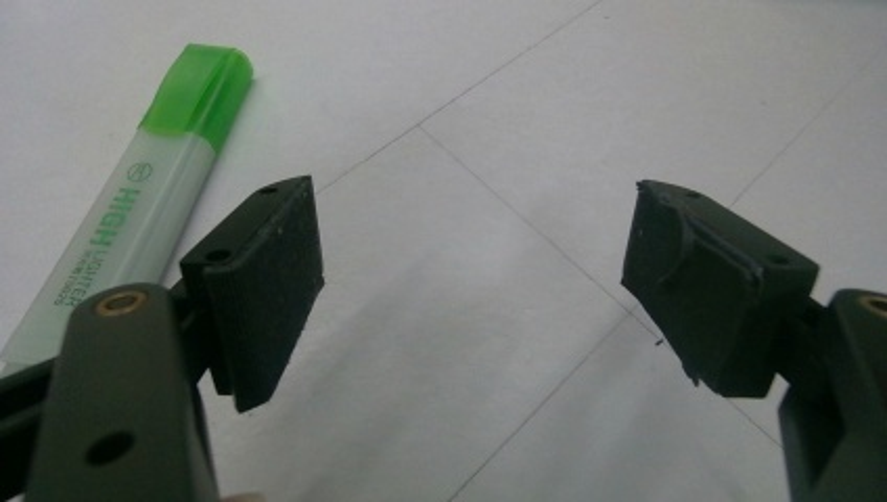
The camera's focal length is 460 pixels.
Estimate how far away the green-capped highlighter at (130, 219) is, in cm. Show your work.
Actual size ≈ 2.5 cm
Opposite edges: (96, 199), (175, 246)
Apparent size = sqrt((175 - 96)^2 + (246 - 199)^2) = 92 px
Depth = focal length * actual size / apparent size = 460 * 2.5 / 92 = 12.5 cm
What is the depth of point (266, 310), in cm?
8.0
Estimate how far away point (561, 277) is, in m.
0.134
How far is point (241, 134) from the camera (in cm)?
15.8
